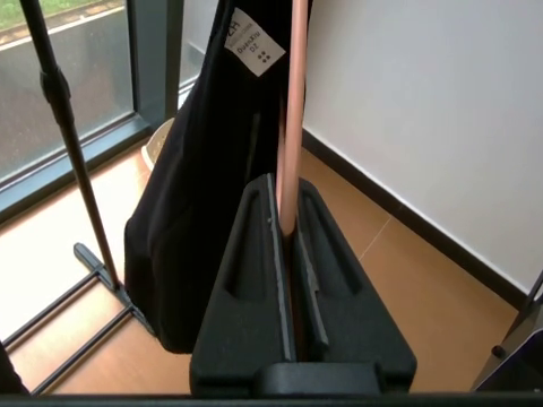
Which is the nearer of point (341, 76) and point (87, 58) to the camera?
point (87, 58)

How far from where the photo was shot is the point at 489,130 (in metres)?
1.141

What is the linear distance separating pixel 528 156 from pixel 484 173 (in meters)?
0.137

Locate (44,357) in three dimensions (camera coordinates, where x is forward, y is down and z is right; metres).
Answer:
(0.981, 0.427, -0.626)

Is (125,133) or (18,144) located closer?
(18,144)

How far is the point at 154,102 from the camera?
134.9cm

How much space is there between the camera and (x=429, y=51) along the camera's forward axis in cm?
112.7

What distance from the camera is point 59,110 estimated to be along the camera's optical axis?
516 mm

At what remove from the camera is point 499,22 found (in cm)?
97.8

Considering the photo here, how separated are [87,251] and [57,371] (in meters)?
0.349

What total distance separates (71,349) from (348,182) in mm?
1203

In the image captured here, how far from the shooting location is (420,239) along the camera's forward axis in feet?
5.016

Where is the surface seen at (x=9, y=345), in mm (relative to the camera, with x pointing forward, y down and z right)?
(967, 389, -717)

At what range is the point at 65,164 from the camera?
4.209 feet

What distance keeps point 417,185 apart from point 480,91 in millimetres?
421

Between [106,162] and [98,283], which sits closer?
[98,283]

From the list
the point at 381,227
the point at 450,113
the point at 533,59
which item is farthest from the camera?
the point at 381,227

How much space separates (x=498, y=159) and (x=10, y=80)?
4.776 ft

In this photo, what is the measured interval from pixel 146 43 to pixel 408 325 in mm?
1289

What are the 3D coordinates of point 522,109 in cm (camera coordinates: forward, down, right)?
(105.2, -26.2, 69.4)

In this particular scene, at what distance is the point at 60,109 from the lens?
0.516m

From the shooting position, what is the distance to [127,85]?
4.441 ft

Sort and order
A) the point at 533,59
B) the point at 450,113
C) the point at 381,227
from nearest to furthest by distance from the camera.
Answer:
the point at 533,59 < the point at 450,113 < the point at 381,227
